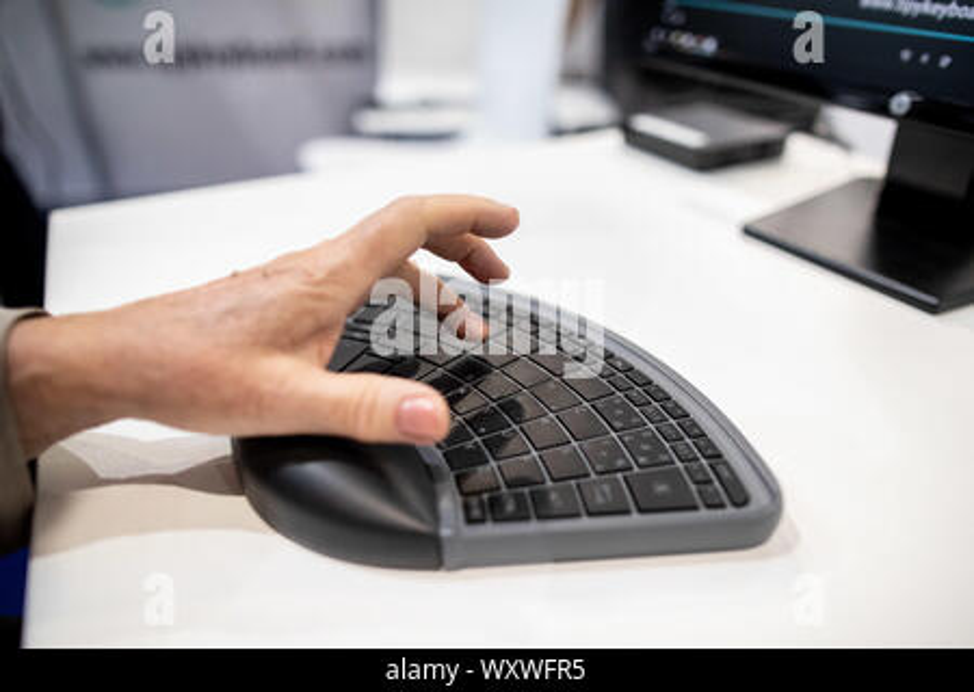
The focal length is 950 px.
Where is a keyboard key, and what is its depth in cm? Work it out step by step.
Position in the image: (661, 491)
Endpoints: (626, 483), (695, 498)
Size in the image = sqrt((695 - 626)**2 + (498 - 483)**2) = 71 px
True size ~ 3.2 cm
Depth = focal length * true size / size in the image = 950 * 3.2 / 71 = 42.8 cm
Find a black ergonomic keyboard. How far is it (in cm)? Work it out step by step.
Position in the image: (520, 453)
Endpoints: (234, 448), (767, 470)
Size in the image = sqrt((767 - 234)**2 + (470 - 448)**2) = 533 px
True size ~ 24.7 cm
Depth = focal length * true size / size in the image = 950 * 24.7 / 533 = 44.0 cm
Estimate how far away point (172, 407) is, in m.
0.442
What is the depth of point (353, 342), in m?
0.507
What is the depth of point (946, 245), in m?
0.668
